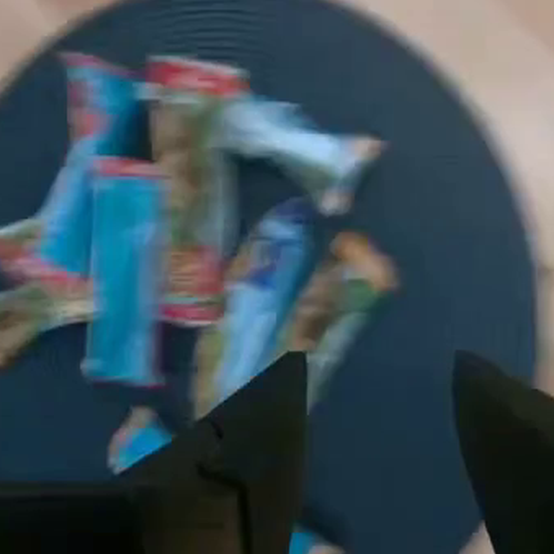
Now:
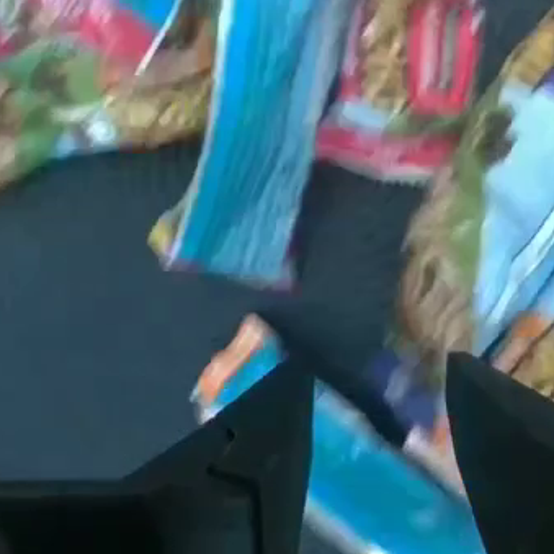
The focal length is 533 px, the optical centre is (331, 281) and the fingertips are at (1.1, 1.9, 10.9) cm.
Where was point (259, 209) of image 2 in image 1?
[131, 344]
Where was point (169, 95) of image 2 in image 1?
[92, 297]
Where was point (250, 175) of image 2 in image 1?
[121, 330]
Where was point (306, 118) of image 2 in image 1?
[146, 301]
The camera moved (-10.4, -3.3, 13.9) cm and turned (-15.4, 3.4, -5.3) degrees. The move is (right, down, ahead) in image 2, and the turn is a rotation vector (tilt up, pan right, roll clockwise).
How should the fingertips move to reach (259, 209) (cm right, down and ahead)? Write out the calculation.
Match in image 1: (131, 344)
Lens distortion: small
With the camera's turn undone = (131, 344) rotated by (15.4, -3.4, 5.3) degrees = (93, 179)
Disparity in x = 93 - 259 = -166 px
Pixels from centre = 93 - 331 = -238 px
Depth = (focal length * move right - pixels from centre * move ahead) / disparity = (533 * (-10.4) - (-238) * 13.9) / (-166) = (-5543.2 - (-3308.2)) / (-166) = -2235 / (-166) = 13.5 cm
Right of the camera = (x - centre x) * depth / focal length = (259 - 331) * 13.5 / 533 = -1.8 cm
Down from the camera = (y - centre y) * depth / focal length = (209 - 281) * 13.5 / 533 = -1.8 cm
Offset = (right, down, depth) - fingertips = (-1.8, -1.8, 13.5) - (1.1, 1.9, 10.9) = (-2.9, -3.7, 2.6) cm
Between the fingers? no
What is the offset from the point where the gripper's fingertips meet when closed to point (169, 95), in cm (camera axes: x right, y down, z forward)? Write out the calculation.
Match in image 1: (92, 297)
Lens distortion: small
With the camera's turn undone = (92, 297) rotated by (15.4, -3.4, 5.3) degrees = (50, 124)
Disparity in x = 50 - 169 = -119 px
Pixels from centre = 50 - 331 = -281 px
Depth = (focal length * move right - pixels from centre * move ahead) / disparity = (533 * (-10.4) - (-281) * 13.9) / (-119) = (-5543.2 - (-3905.9)) / (-119) = -1637.3 / (-119) = 13.8 cm
Right of the camera = (x - centre x) * depth / focal length = (169 - 331) * 13.8 / 533 = -4.2 cm
Down from the camera = (y - centre y) * depth / focal length = (95 - 281) * 13.8 / 533 = -4.8 cm
Offset = (right, down, depth) - fingertips = (-4.2, -4.8, 13.8) - (1.1, 1.9, 10.9) = (-5.3, -6.7, 2.9) cm
Between the fingers? no
